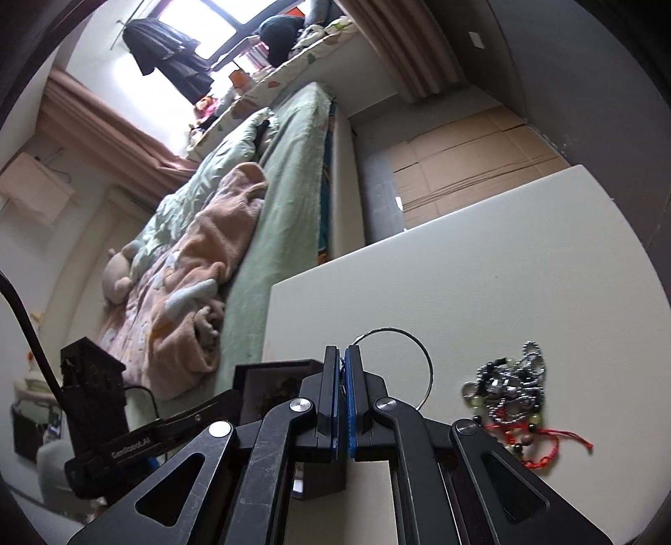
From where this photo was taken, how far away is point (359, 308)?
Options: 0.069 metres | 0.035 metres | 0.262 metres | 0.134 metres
0.262 metres
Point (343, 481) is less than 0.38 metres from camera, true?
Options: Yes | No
Yes
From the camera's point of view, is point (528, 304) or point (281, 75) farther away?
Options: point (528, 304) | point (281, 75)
point (281, 75)
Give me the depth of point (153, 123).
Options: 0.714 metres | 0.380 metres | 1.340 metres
1.340 metres
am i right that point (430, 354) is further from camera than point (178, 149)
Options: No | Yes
No
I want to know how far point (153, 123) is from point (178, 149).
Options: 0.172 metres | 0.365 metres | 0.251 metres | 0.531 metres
0.365 metres
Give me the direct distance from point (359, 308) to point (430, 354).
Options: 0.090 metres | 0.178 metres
0.090 metres
